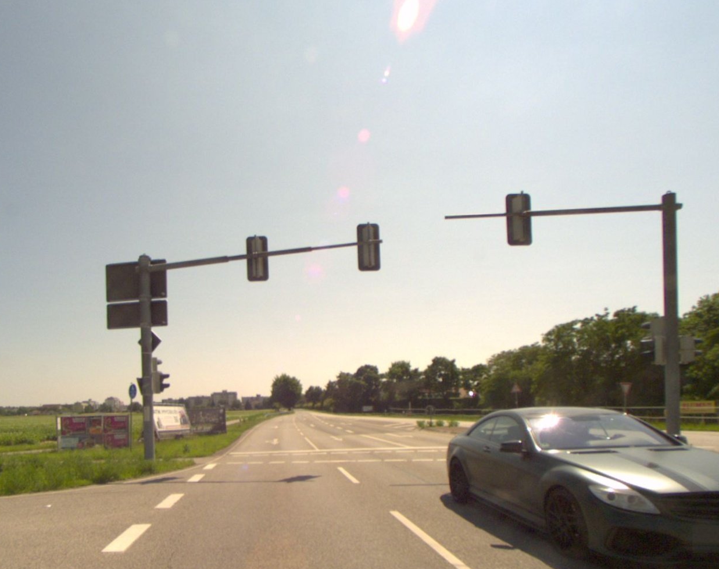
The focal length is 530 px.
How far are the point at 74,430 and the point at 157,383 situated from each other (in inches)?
378

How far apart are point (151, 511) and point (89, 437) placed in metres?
16.8

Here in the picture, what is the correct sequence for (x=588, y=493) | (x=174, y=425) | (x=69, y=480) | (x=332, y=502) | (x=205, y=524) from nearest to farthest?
(x=588, y=493), (x=205, y=524), (x=332, y=502), (x=69, y=480), (x=174, y=425)

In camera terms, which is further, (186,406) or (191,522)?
(186,406)

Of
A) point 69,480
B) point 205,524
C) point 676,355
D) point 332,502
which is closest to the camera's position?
point 205,524

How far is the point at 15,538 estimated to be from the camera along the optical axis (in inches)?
241

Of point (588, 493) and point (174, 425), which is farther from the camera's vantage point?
point (174, 425)

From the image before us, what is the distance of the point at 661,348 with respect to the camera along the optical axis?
46.5 ft

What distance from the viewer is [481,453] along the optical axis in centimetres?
727

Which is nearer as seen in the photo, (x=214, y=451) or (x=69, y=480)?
(x=69, y=480)

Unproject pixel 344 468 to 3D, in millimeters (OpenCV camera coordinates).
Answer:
(-453, 4832, 13591)

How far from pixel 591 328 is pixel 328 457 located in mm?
73047

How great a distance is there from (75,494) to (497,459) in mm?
8798

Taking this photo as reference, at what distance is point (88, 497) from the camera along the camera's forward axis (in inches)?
377

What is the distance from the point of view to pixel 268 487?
10.4 metres

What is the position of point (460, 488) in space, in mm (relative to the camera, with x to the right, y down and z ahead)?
(1472, 3032, 7856)

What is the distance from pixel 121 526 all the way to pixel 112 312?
1059cm

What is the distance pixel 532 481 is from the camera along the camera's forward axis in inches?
243

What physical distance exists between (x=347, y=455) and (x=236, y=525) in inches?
428

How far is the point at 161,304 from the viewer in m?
15.9

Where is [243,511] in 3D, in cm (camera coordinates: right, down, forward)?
(-191, 365, 794)

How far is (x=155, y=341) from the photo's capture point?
1562 centimetres

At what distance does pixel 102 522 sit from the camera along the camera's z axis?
7.23 meters
